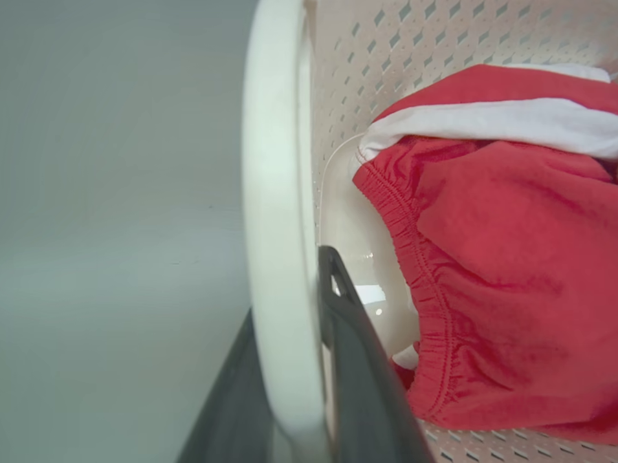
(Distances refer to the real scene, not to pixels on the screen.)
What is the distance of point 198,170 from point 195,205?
0.031m

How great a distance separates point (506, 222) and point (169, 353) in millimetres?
264

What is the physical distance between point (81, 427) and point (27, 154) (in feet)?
0.840

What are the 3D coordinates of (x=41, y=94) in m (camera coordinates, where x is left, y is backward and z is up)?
(0.272, -0.314, 0.140)

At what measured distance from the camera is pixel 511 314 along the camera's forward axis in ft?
0.431

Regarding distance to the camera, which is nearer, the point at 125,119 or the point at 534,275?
the point at 534,275

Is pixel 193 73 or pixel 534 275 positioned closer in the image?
pixel 534 275

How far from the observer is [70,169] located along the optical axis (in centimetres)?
28.9

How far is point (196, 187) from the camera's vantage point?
27.4 cm

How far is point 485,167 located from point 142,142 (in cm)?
28.0

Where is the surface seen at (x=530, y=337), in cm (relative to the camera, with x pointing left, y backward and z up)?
(-9.2, -12.8, -4.4)

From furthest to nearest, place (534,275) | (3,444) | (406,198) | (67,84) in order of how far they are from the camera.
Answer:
(67,84), (3,444), (406,198), (534,275)

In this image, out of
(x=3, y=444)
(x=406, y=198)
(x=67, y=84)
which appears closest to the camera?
(x=406, y=198)

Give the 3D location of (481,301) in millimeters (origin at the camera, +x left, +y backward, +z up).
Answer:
(-75, -137, -31)

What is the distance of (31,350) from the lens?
0.840ft

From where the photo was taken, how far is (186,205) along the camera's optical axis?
276 mm

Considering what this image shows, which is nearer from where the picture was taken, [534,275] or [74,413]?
[534,275]

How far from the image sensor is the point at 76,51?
32.8cm

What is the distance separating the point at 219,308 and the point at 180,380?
0.071 meters

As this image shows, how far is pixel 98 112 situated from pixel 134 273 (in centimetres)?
16.4

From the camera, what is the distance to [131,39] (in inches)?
13.19

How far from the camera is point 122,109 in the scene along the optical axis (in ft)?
0.994

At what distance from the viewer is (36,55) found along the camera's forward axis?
0.321m
